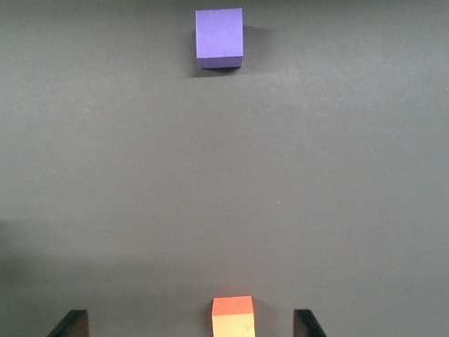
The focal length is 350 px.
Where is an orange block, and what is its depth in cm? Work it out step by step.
Pixel: (233, 316)
Edges: (212, 327), (254, 324)
Size in pixels = √((254 − 212)² + (327 − 324)²) = 42 px
True size ≈ 6.0 cm
Depth = focal length × true size ÷ size in pixels = 350 × 6.0 ÷ 42 = 50.0 cm
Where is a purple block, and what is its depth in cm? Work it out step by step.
Pixel: (219, 27)
Edges: (196, 38), (242, 38)
Size in pixels = 242 − 196 = 46 px
True size ≈ 6.1 cm
Depth = focal length × true size ÷ size in pixels = 350 × 6.1 ÷ 46 = 46.4 cm
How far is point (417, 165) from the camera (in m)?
0.51
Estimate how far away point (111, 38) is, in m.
0.52
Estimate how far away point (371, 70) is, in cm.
50.0
